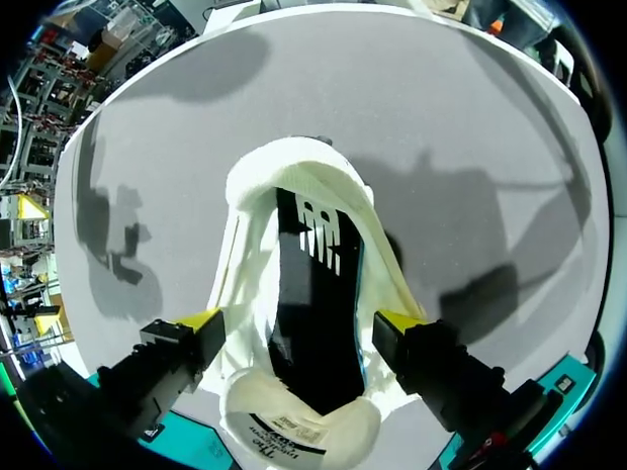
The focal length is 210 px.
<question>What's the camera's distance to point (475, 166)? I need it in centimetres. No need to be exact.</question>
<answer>16</answer>
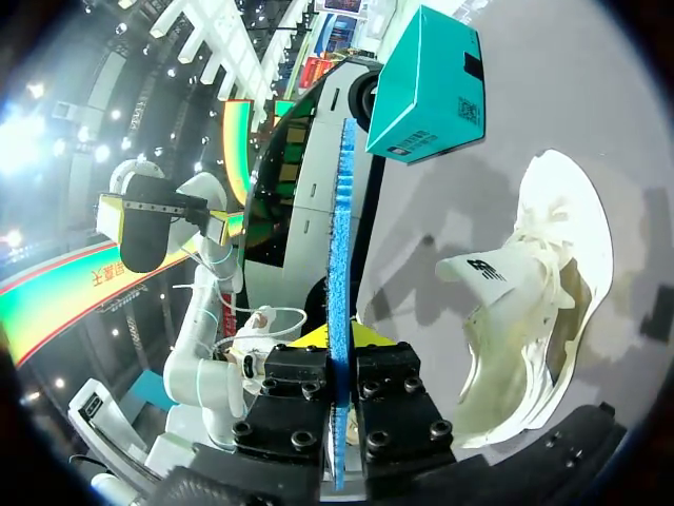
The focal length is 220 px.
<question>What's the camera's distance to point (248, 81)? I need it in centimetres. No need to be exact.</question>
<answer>474</answer>
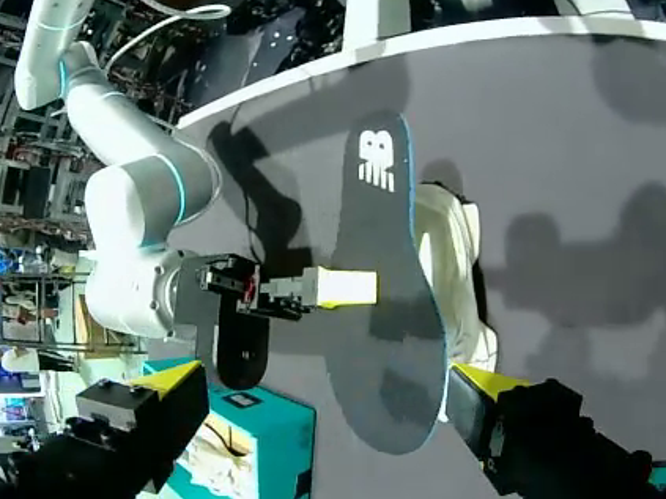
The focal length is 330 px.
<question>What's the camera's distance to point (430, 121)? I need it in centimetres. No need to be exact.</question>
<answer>46</answer>
